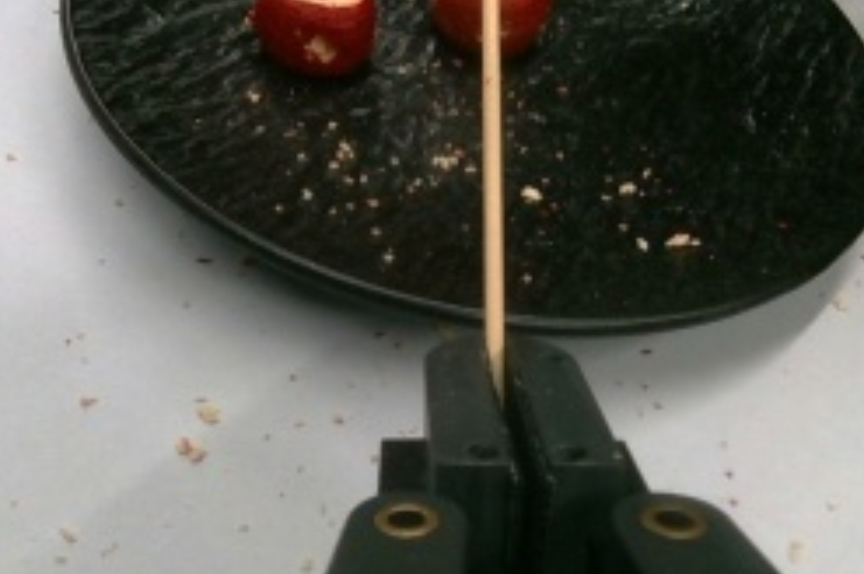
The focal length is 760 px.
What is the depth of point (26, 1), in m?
0.204
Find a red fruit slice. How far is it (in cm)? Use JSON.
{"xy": [313, 15], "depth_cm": 17.5}
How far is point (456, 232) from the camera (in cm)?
16.0
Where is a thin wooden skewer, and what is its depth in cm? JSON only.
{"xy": [491, 348], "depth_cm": 10.0}
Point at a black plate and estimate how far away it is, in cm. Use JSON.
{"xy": [697, 117], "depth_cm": 20.0}
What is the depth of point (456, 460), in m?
0.077
